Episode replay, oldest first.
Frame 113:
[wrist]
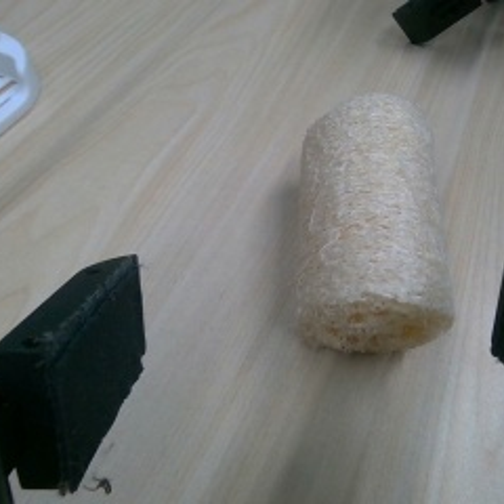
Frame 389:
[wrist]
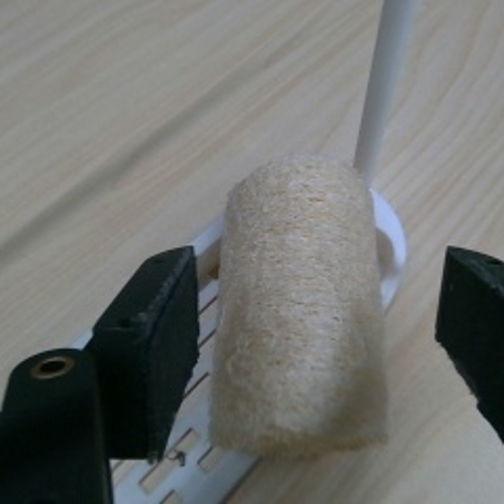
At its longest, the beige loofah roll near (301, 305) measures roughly 0.08 m.
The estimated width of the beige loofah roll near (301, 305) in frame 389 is 0.04 m.
